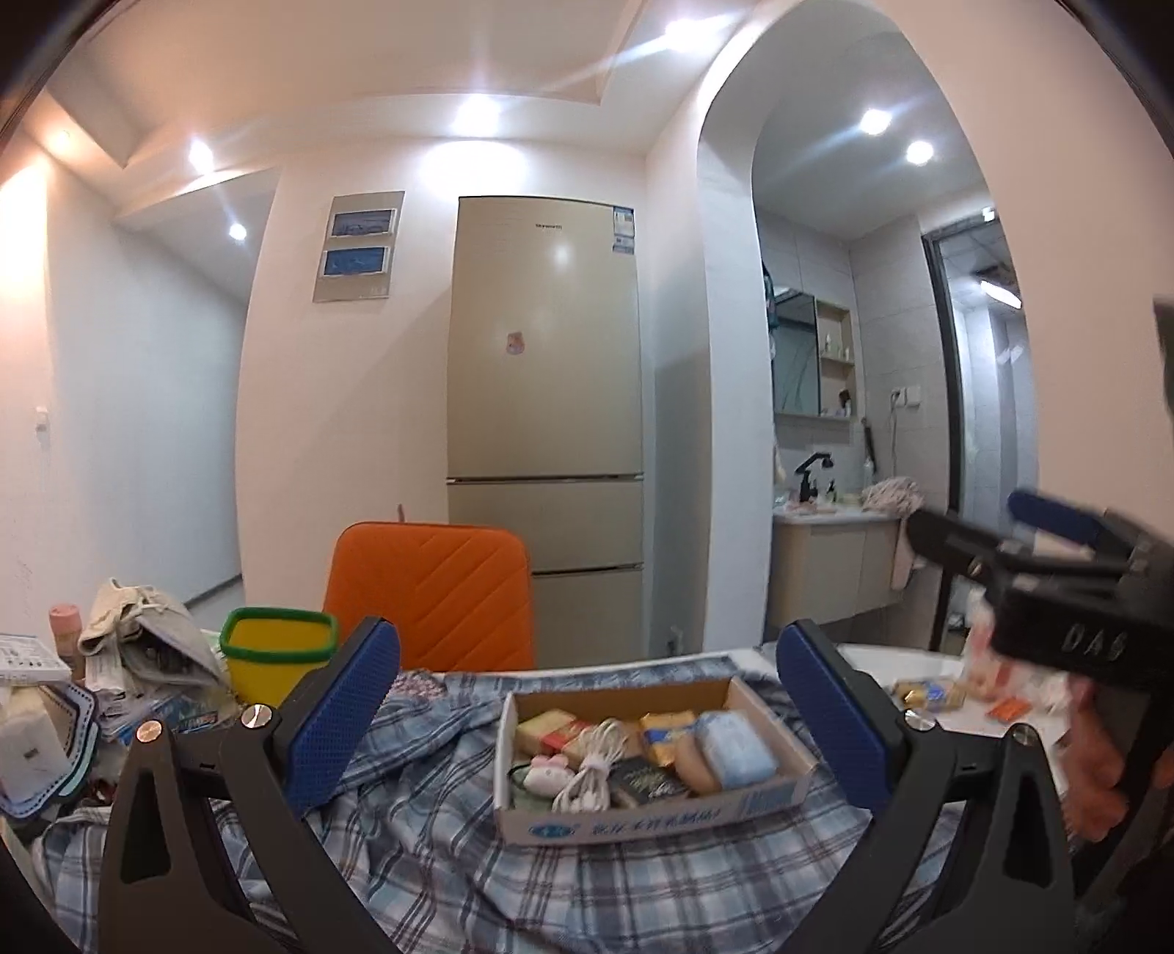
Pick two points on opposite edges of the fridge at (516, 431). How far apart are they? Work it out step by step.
True size ≈ 51.0 cm
Opposite edges: (447, 433), (641, 430)
Apparent size = √((641 − 447)² + (433 − 430)²) = 194 px
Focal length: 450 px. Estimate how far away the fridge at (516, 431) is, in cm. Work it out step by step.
Distance from the camera = focal length × true size ÷ apparent size = 450 × 51.0 ÷ 194 = 118.3 cm
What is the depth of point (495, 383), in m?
1.111
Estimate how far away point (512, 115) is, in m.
1.376
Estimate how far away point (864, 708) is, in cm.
6.9
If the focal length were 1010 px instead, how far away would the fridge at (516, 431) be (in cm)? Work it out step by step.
Distance from the camera = focal length × true size ÷ apparent size = 1010 × 51.0 ÷ 194 = 265.5 cm
